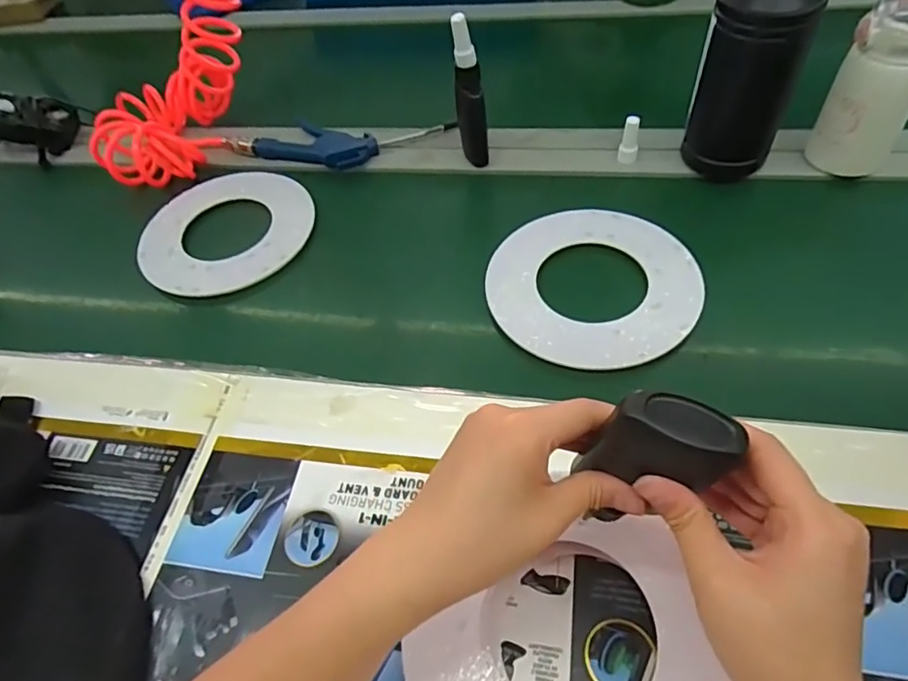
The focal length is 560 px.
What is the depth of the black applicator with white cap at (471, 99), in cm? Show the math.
Endpoints: (459, 11), (477, 167)
True size ~ 16.8 cm
Size in pixels = sqrt((477 - 459)**2 + (167 - 11)**2) = 157 px
Distance = focal length * true size / size in pixels = 560 * 16.8 / 157 = 59.9 cm
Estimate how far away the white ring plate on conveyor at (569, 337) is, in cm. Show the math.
Endpoints: (484, 289), (705, 289)
True size ~ 20.7 cm
Size in pixels = 705 - 484 = 221 px
Distance = focal length * true size / size in pixels = 560 * 20.7 / 221 = 52.5 cm
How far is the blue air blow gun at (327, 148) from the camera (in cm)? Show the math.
Endpoints: (225, 142), (456, 123)
True size ~ 28.4 cm
Size in pixels = sqrt((456 - 225)**2 + (142 - 123)**2) = 232 px
Distance = focal length * true size / size in pixels = 560 * 28.4 / 232 = 68.6 cm
